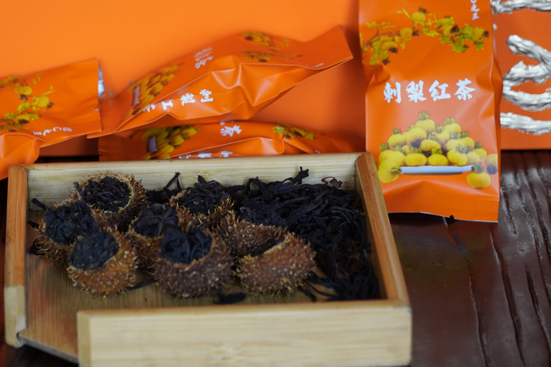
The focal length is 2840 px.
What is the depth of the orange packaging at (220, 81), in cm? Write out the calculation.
Edge pixels: (90, 136), (344, 35)
Actual size ≈ 12.0 cm
Size in pixels = √((344 - 90)² + (136 - 35)²) = 273 px
Depth = focal length · actual size / size in pixels = 2840 · 12.0 / 273 = 124.8 cm
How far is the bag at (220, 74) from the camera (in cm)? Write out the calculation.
Edge pixels: (88, 137), (340, 30)
Actual size ≈ 12.0 cm
Size in pixels = √((340 - 88)² + (137 - 30)²) = 274 px
Depth = focal length · actual size / size in pixels = 2840 · 12.0 / 274 = 124.4 cm
